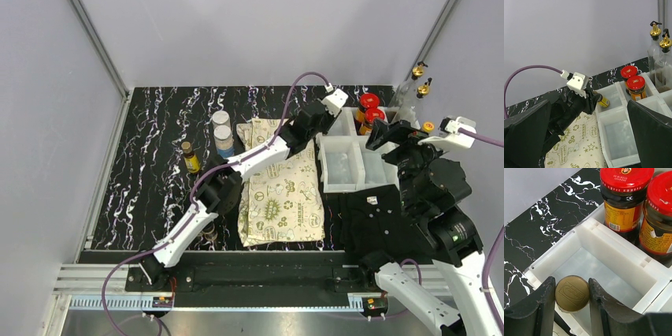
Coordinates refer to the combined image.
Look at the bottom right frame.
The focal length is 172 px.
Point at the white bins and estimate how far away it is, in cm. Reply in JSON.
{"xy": [612, 248], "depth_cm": 23.2}
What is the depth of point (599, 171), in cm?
43.0
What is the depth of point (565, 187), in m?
0.422
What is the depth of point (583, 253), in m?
0.320
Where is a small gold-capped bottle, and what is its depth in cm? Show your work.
Pixel: (572, 295)
Endpoints: (571, 275), (574, 312)
Apparent size = √((574 - 571)² + (312 - 275)²) = 37 px
Physical size ≈ 2.8 cm
Depth = focal length × physical size / apparent size = 172 × 2.8 / 37 = 13.0 cm
